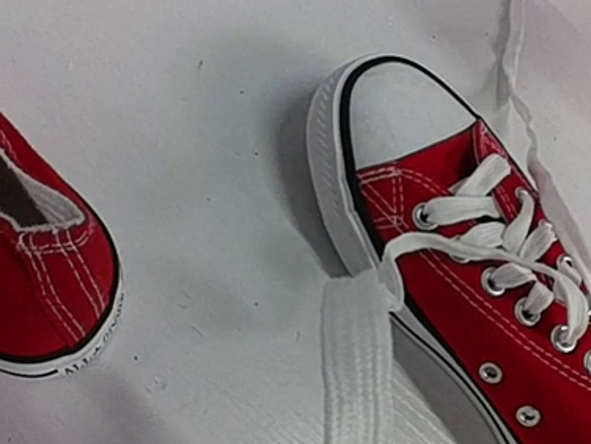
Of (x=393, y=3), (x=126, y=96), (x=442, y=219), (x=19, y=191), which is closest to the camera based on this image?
(x=19, y=191)

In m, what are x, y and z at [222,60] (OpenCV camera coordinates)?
(-0.035, -0.076, 0.246)

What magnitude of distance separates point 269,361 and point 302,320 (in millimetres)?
21

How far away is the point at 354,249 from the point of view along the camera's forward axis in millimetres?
196

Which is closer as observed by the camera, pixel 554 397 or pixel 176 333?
pixel 554 397

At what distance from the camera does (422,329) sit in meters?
0.187

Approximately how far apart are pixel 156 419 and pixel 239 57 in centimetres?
16.6

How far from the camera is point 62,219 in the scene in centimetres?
12.6

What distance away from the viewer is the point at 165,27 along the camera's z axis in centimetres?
24.6

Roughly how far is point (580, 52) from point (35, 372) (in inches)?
14.55

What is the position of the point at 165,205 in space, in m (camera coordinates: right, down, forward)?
(-0.052, -0.007, 0.210)

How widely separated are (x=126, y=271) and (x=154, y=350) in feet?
0.104

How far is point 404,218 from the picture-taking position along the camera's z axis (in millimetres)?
186

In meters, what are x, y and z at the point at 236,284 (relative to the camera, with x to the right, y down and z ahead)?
(-0.023, 0.024, 0.204)

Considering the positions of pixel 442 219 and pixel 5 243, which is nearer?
pixel 5 243

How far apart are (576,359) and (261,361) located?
11.2 centimetres

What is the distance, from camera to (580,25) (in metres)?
0.338

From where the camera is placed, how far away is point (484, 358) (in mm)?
170

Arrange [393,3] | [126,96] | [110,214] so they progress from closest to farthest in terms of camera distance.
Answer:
[110,214] → [126,96] → [393,3]

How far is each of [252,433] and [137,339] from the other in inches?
2.10

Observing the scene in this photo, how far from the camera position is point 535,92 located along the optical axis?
0.957 feet

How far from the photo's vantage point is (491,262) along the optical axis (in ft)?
0.580
